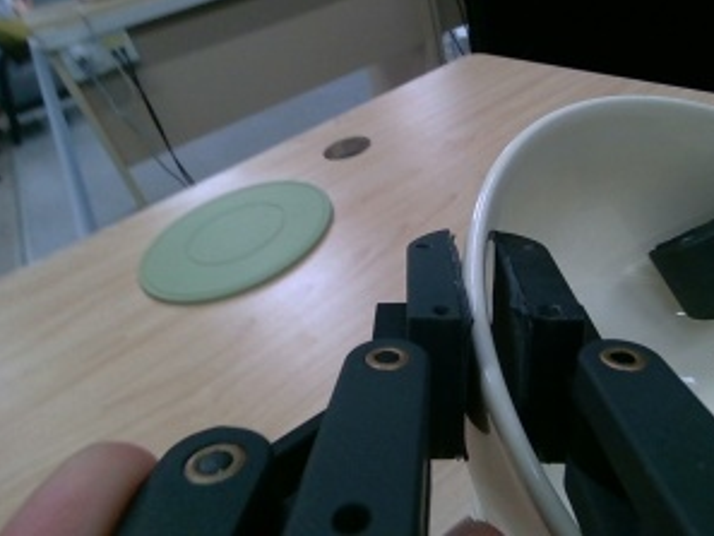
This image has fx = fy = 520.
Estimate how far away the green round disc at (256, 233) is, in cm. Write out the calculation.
True span ≈ 15.6 cm
Opposite edges: (141, 280), (331, 204)
Span in pixels = √((331 - 141)² + (280 - 204)²) = 205 px
Distance from the camera = focal length · true span / span in pixels = 520 · 15.6 / 205 = 39.6 cm
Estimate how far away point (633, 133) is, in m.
0.129
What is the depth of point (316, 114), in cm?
178.1
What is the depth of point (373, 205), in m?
0.426
